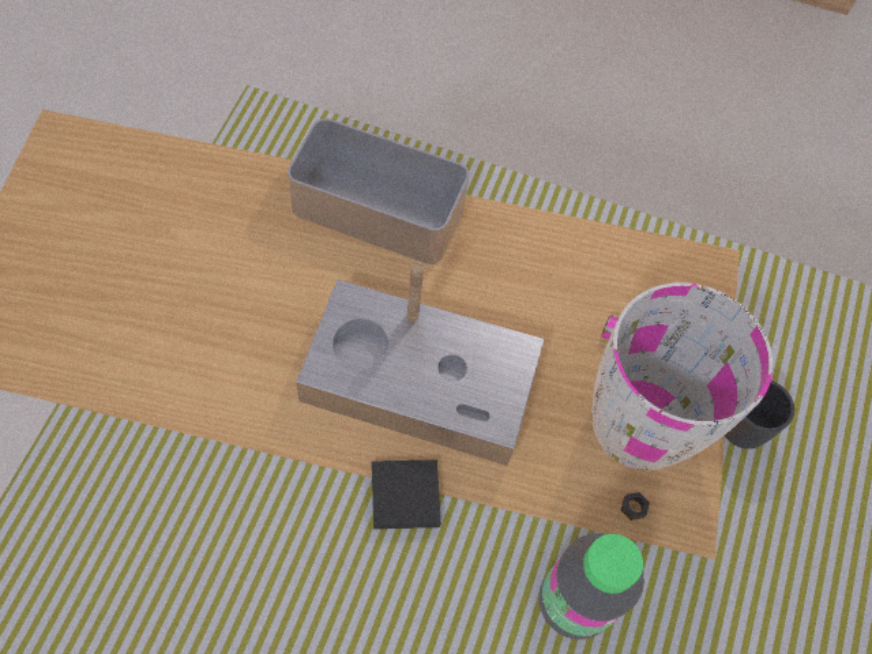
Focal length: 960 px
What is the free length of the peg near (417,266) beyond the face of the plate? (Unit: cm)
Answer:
6.8
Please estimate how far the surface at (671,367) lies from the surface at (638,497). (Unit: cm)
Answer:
9.5
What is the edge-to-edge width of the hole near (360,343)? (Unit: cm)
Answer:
3.9
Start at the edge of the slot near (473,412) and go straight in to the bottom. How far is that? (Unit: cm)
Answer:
0.9
